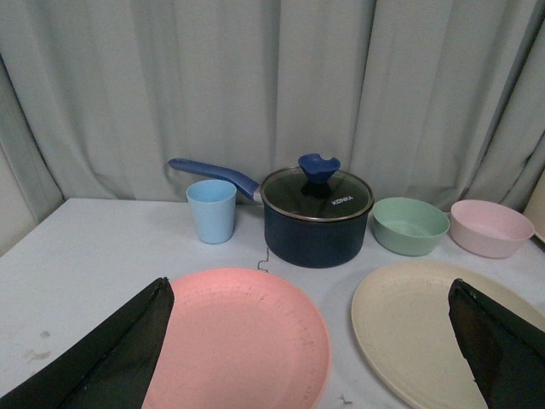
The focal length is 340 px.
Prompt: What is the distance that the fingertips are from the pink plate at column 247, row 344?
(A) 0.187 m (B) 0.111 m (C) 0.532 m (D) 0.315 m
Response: (D)

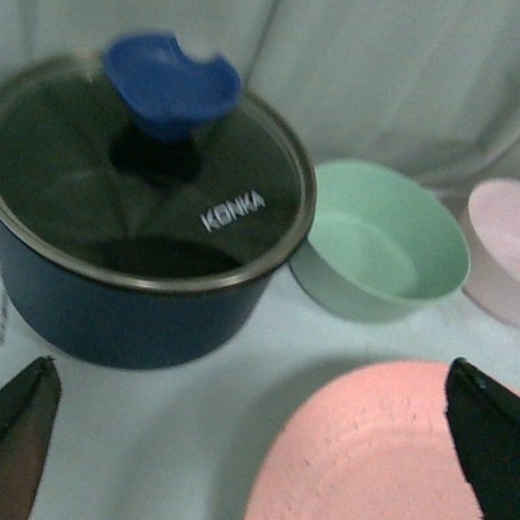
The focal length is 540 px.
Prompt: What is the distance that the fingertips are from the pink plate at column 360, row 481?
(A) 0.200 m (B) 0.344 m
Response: (A)

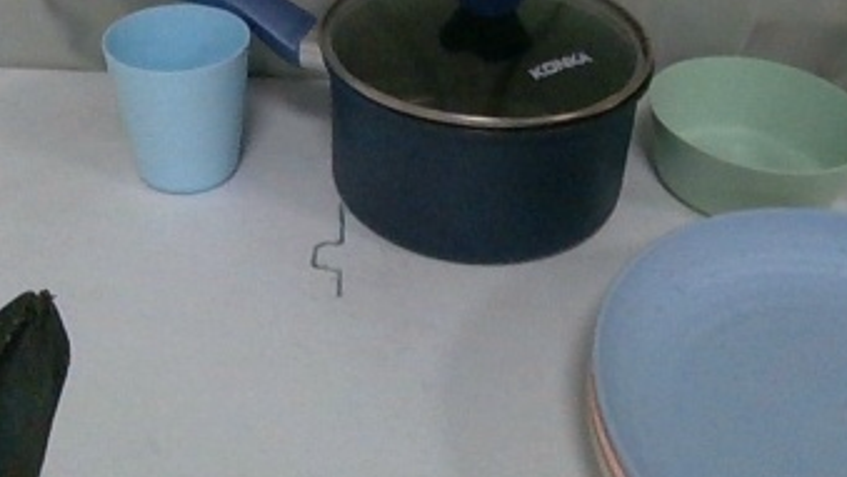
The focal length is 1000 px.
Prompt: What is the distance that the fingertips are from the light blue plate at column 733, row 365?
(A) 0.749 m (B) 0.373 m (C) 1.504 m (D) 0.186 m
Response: (B)

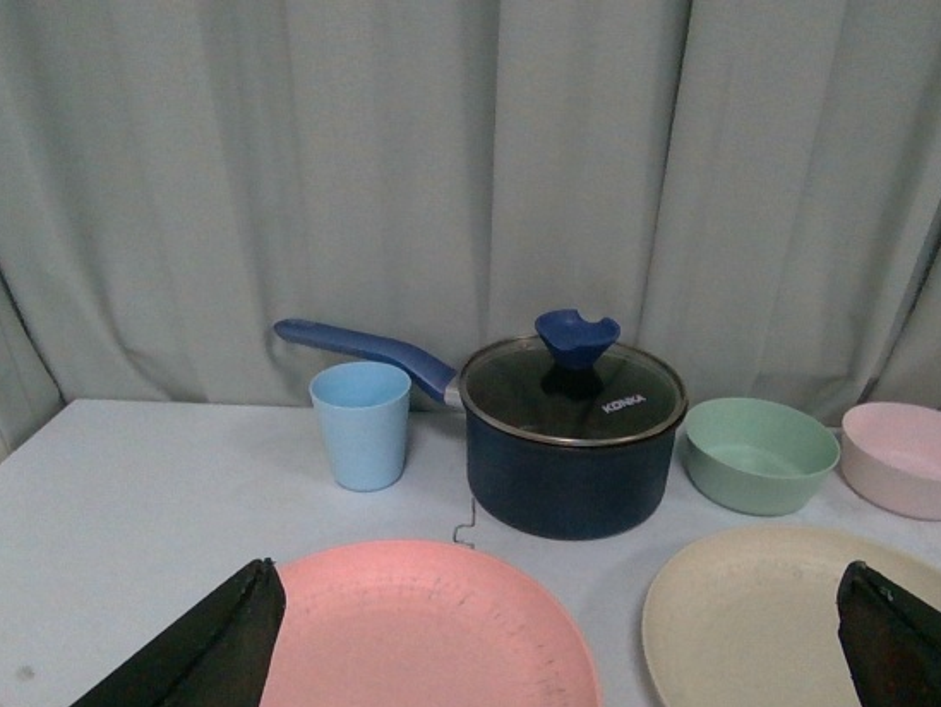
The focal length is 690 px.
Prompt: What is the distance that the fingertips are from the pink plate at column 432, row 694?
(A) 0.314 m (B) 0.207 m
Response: (A)

